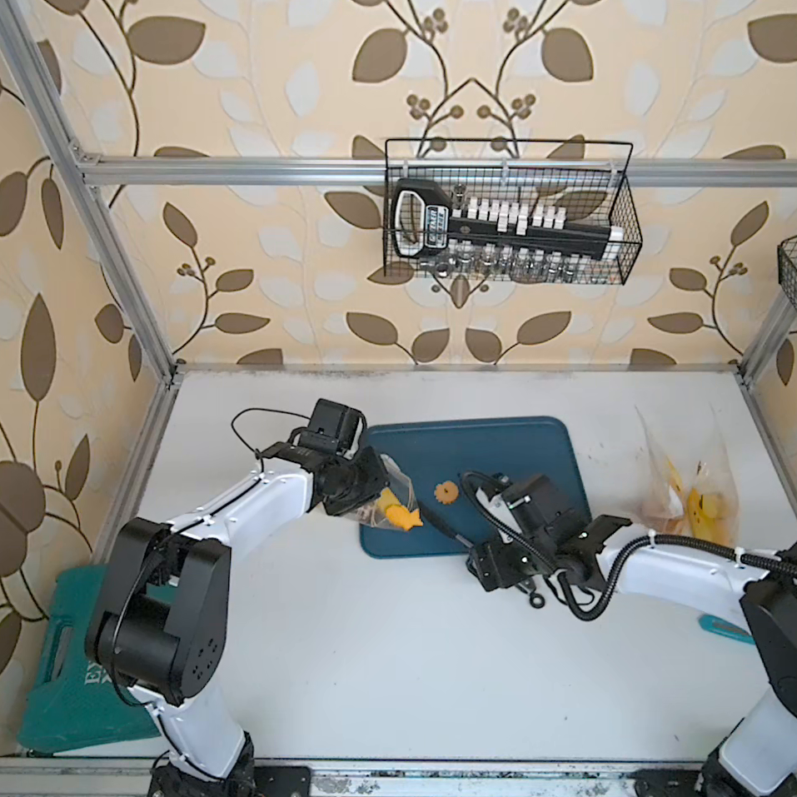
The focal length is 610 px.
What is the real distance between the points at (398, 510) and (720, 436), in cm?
62.1
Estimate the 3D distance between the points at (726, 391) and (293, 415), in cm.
86.0
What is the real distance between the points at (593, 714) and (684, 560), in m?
0.361
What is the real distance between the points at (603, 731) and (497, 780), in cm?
15.4
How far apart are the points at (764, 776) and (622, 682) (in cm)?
24.2
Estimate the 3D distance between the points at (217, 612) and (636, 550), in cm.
39.9
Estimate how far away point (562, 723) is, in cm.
82.0
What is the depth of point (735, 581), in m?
0.512
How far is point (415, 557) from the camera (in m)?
0.956
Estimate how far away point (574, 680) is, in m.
0.857
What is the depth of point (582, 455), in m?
1.095
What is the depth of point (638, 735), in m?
0.807
